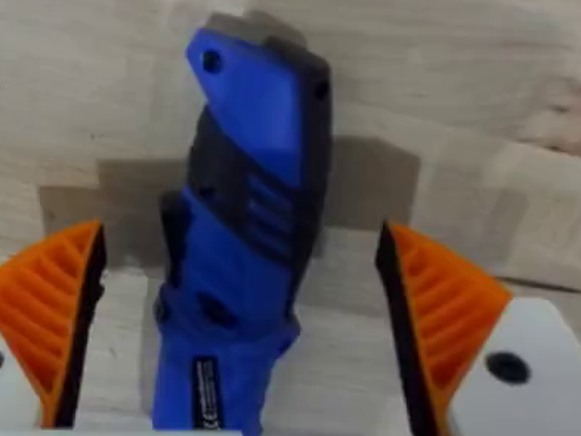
1. Estimate the camera's range to point (348, 182).
206 millimetres.
2. For point (358, 305) and point (561, 14), whose distance to the camera is larger?
Point (358, 305).
3. Please report the distance between the lens and point (578, 15).
185 millimetres.
4. Give the depth of point (158, 96) relative to the camera.
180 millimetres.
5. Distance of point (141, 87) from the lens?
178 millimetres.
6. Please tell me the depth of point (119, 178) as seen from the camera.
194 millimetres.
7. How far apart are point (358, 305) and point (141, 87) in real space, point to point?
128 millimetres.
